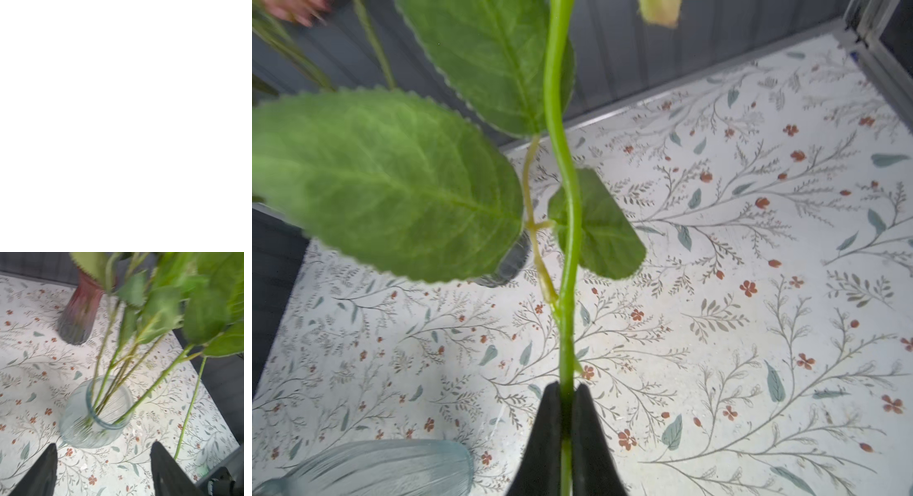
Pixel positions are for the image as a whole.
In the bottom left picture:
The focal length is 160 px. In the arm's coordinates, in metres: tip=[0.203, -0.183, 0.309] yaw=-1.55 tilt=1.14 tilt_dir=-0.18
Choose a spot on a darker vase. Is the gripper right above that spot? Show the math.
Darker vase: at (81, 312)
Going straight down, the gripper lands at: (39, 476)
Error right in the image ≈ 0.020 m
Error up in the image ≈ 0.324 m
Image right, in the arm's axes = (cos(yaw), sin(yaw)) = (cos(-1.55), sin(-1.55)) = (0.021, -1.000)
Image up, in the arm's axes = (-sin(yaw), cos(yaw)) = (1.000, 0.021)
Move = error right × image right + error up × image up = 0.020 × (0.021, -1.000) + 0.324 × (1.000, 0.021) = (0.324, -0.013) m
New position = tip + move = (0.203, -0.183) + (0.324, -0.013) = (0.527, -0.196) m
Distance to move = √(0.324² + (-0.013)²) = 0.324 m
Lined up (within 0.02 m)? 0.324 ≥ 0.02, so no
